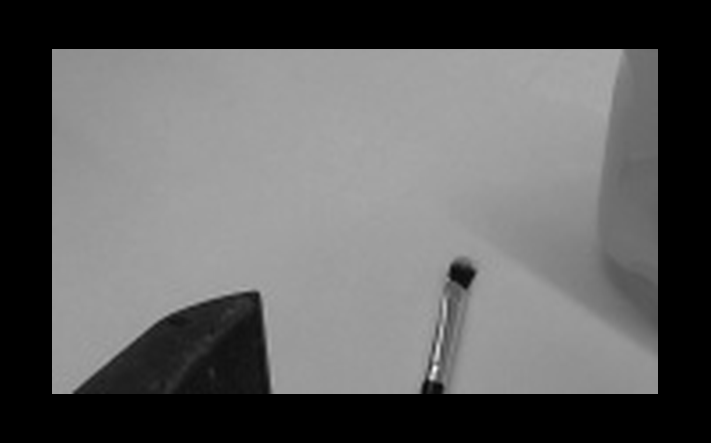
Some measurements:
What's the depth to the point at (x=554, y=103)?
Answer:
33.2 cm
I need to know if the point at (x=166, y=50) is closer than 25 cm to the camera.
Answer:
no
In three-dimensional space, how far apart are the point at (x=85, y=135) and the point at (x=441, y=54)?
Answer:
15.8 cm
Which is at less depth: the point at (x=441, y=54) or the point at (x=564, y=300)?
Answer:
the point at (x=564, y=300)
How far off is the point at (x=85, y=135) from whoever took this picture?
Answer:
35.7 cm
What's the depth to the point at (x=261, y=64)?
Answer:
37.5 cm
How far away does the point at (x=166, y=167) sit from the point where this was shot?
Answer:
33.7 cm
